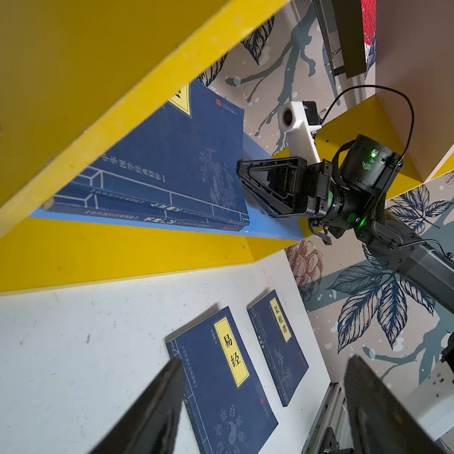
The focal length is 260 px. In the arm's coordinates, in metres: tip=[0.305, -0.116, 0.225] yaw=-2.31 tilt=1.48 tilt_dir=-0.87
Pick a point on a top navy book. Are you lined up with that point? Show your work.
Top navy book: at (173, 163)
Spot straight below the gripper: left of the image
Error right in the image ~ -0.050 m (as if seen from straight overhead; perspective puts the point's pixel right of the landing spot)
Error up in the image ~ 0.141 m
Image right, in the arm's axes = (cos(yaw), sin(yaw)) = (cos(-2.31), sin(-2.31)) = (-0.674, -0.739)
Image up, in the arm's axes = (-sin(yaw), cos(yaw)) = (0.739, -0.674)
Move = error right * image right + error up * image up = -0.050 * (-0.674, -0.739) + 0.141 * (0.739, -0.674) = (0.138, -0.058) m
New position = tip + move = (0.305, -0.116) + (0.138, -0.058) = (0.443, -0.174) m
Distance to move = sqrt(0.138**2 + (-0.058)**2) = 0.150 m
Lined up (within 0.02 m)? 0.150 >= 0.02, so no
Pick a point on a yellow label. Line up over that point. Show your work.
Yellow label: at (238, 369)
Spot straight below the gripper: left of the image
Error right in the image ~ 0.241 m
Error up in the image ~ 0.151 m
Image right, in the arm's axes = (cos(yaw), sin(yaw)) = (cos(-2.31), sin(-2.31)) = (-0.674, -0.739)
Image up, in the arm's axes = (-sin(yaw), cos(yaw)) = (0.739, -0.674)
Move = error right * image right + error up * image up = 0.241 * (-0.674, -0.739) + 0.151 * (0.739, -0.674) = (-0.051, -0.280) m
New position = tip + move = (0.305, -0.116) + (-0.051, -0.280) = (0.254, -0.396) m
Distance to move = sqrt((-0.051)**2 + (-0.280)**2) = 0.285 m
Lined up to begin with (within 0.02 m)? 0.285 >= 0.02, so no
